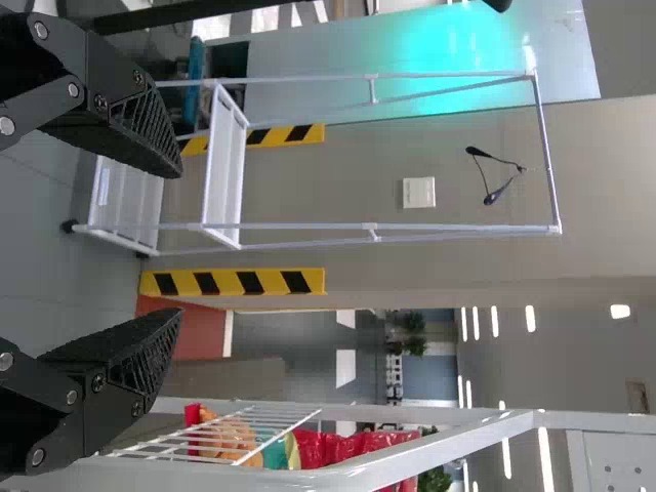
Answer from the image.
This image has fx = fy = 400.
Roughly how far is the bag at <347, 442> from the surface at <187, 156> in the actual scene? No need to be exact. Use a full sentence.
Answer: As the crow flies, the bag at <347, 442> to the surface at <187, 156> is 5 feet.
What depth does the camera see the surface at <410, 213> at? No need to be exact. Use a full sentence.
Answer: The surface at <410, 213> sits 5 feet from the camera.
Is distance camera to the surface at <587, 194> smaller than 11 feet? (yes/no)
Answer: Yes.
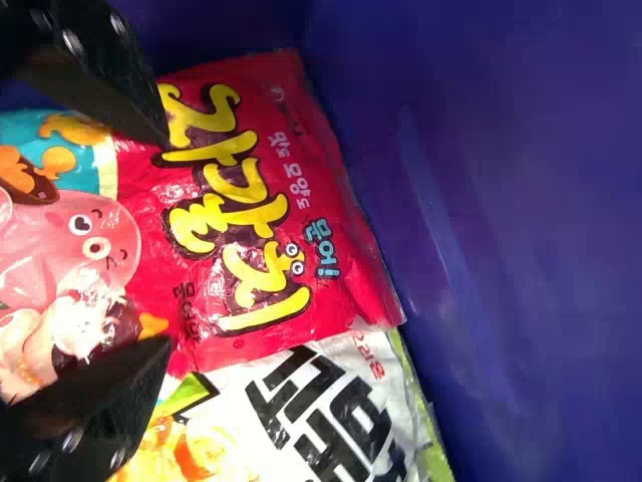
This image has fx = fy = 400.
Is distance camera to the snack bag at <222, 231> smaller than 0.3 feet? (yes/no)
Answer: No.
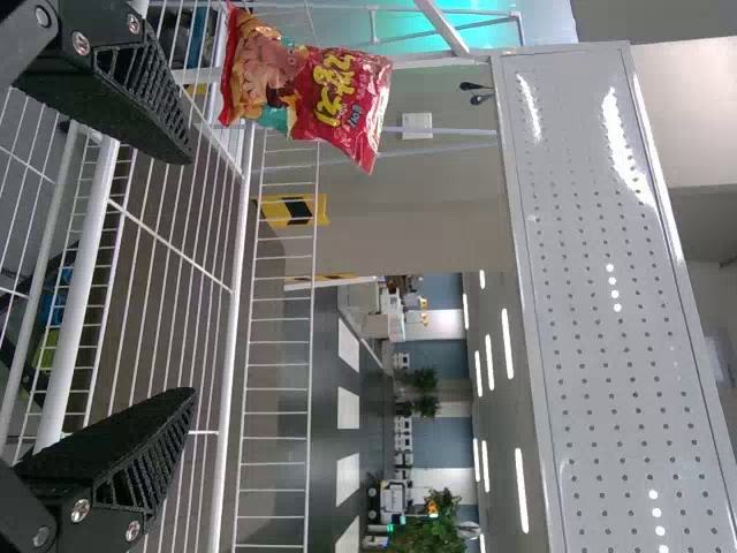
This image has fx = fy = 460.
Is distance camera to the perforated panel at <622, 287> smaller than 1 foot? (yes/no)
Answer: No.
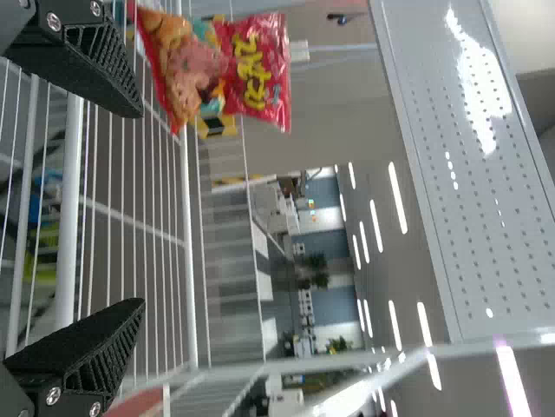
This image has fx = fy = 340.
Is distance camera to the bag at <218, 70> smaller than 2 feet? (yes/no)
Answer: Yes.
